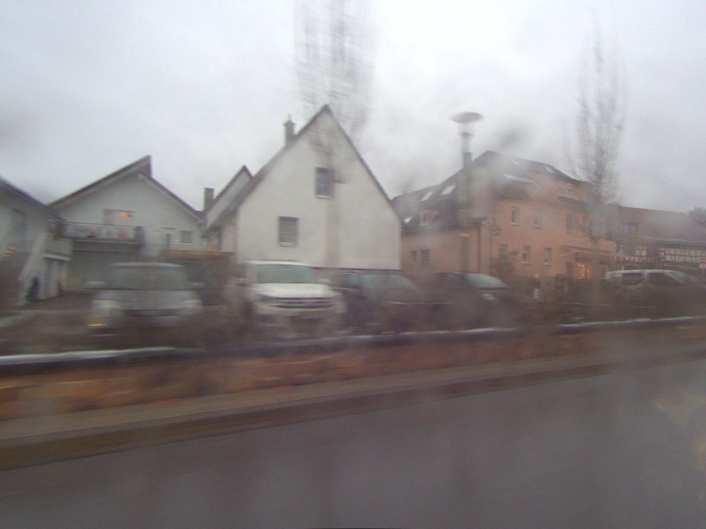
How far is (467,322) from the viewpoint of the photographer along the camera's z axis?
6.97m

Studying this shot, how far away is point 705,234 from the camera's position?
44567mm

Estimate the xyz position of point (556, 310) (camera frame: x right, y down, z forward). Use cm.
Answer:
(388, 84, 821)

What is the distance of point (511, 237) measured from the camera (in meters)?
30.2

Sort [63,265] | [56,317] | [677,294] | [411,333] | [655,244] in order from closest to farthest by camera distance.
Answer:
1. [56,317]
2. [411,333]
3. [677,294]
4. [63,265]
5. [655,244]

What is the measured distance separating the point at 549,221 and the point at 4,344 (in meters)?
33.5

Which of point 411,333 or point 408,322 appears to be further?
point 408,322

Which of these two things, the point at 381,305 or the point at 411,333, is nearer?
the point at 411,333

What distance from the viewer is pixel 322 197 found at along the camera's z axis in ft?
69.9

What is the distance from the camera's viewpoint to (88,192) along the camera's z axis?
1194 inches

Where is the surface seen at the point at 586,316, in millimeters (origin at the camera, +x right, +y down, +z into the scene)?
(4630, 990, 8541)

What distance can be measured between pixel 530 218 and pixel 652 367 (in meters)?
26.0

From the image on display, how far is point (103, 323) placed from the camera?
5.40m

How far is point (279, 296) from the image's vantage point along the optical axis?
779 centimetres

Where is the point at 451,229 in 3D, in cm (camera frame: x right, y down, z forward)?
(711, -242, 3133)

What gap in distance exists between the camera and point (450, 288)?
7232mm

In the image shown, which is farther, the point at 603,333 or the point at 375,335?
the point at 603,333

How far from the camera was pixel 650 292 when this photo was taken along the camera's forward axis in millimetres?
10161

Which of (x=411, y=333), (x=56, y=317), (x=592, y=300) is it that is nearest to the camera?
(x=56, y=317)

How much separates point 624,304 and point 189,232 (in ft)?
99.4

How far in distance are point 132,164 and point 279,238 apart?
16427mm

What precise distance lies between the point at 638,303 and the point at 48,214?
3226 centimetres

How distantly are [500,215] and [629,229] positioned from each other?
110 ft
